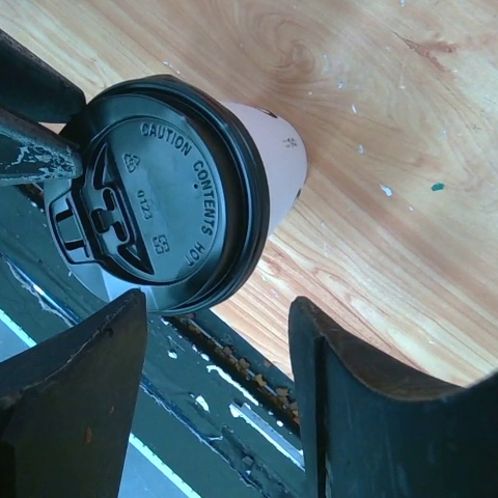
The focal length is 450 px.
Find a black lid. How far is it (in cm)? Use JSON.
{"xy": [169, 192], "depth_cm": 15.2}
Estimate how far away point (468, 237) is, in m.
0.230
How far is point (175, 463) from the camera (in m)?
0.368
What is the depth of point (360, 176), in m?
0.243
